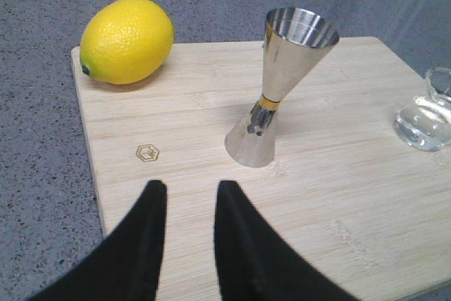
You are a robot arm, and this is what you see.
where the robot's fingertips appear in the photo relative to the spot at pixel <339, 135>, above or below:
below
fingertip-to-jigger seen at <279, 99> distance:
174 millimetres
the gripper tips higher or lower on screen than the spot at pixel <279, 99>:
lower
